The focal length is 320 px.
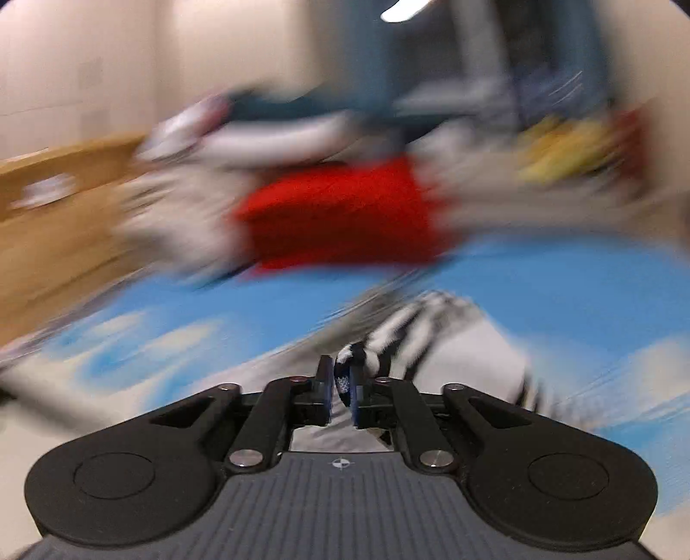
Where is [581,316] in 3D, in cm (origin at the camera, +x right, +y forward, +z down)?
(43.4, 46.6, 5.0)

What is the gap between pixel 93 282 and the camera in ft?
3.196

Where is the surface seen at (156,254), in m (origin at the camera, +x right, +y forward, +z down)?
(-0.673, 1.026, -0.127)

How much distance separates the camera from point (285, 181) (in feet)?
2.872

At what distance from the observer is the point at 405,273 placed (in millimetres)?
778

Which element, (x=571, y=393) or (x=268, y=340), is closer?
(x=571, y=393)

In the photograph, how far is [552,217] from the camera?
102.6 centimetres

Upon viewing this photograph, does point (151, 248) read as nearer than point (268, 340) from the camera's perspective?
No

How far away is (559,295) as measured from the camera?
21.65 inches

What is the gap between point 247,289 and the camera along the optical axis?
2.723 feet

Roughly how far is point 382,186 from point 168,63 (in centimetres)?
155.5

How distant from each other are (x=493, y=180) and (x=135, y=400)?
1324mm

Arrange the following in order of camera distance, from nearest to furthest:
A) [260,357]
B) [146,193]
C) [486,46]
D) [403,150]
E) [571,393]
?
[571,393] → [260,357] → [403,150] → [146,193] → [486,46]

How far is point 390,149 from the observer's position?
0.873 metres

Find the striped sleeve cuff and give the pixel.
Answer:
[360,357]

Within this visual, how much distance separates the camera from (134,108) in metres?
1.183

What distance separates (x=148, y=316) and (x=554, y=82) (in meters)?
2.268

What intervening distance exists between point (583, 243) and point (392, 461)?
103.8 centimetres
